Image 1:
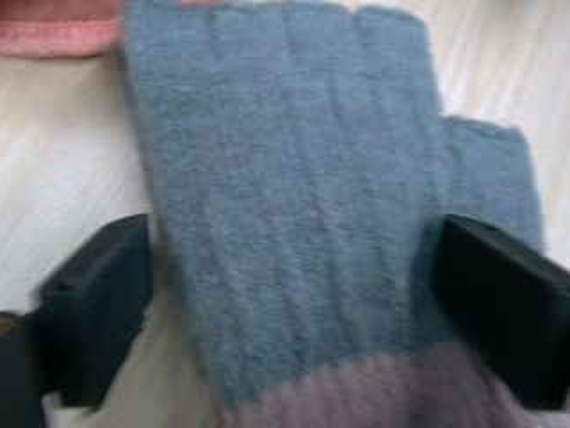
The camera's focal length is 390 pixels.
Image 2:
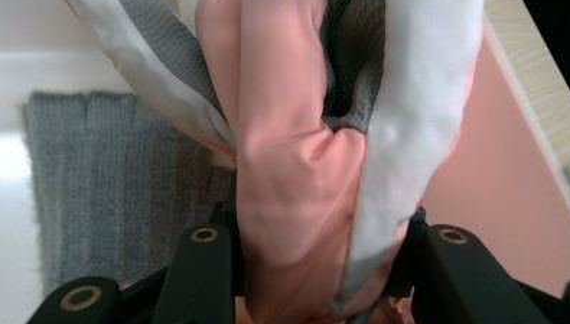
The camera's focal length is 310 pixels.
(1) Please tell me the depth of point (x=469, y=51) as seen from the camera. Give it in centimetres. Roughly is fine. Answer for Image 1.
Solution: 15 cm
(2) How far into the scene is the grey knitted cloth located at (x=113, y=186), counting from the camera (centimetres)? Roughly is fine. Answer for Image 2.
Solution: 17 cm
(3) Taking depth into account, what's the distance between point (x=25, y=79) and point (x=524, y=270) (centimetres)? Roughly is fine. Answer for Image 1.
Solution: 13 cm
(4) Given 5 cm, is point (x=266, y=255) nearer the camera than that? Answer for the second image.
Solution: nope
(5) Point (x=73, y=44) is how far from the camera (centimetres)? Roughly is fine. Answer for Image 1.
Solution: 11 cm
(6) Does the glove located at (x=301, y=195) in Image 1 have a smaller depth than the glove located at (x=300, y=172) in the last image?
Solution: nope
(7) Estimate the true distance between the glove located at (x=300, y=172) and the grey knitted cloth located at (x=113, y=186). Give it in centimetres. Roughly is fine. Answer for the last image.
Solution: 15 cm
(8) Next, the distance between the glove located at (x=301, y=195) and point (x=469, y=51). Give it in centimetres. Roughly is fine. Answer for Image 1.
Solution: 10 cm
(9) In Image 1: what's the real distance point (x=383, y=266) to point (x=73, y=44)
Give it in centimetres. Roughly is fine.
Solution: 11 cm
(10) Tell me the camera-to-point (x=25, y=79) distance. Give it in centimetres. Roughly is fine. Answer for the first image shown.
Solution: 11 cm
